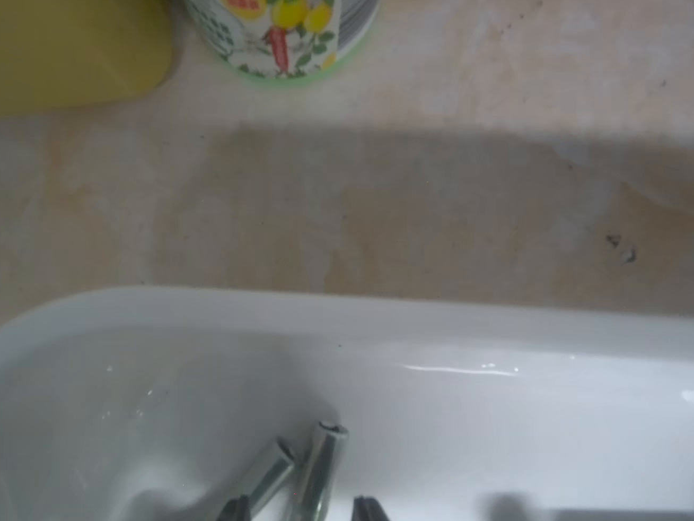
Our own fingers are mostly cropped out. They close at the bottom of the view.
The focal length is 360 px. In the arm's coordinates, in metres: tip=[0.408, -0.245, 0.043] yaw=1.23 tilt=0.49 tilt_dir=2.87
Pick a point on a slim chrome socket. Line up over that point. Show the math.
Slim chrome socket: pixel (323, 463)
Going straight down, the gripper lands at: (311, 486)
Offset right in the image: about 0.004 m
Offset up in the image: about 0.007 m
Image right, in the arm's axes = (cos(yaw), sin(yaw)) = (cos(1.23), sin(1.23)) = (0.334, 0.942)
Image up, in the arm's axes = (-sin(yaw), cos(yaw)) = (-0.942, 0.334)
Move = offset right * image right + offset up * image up = 0.004 * (0.334, 0.942) + 0.007 * (-0.942, 0.334) = (-0.005, 0.006) m
Target = tip + move = (0.408, -0.245) + (-0.005, 0.006) = (0.403, -0.239) m
Length of the move = sqrt((-0.005)^2 + 0.006^2) = 0.008 m
Already lined up (within 0.02 m)? 0.008 < 0.02, so yes
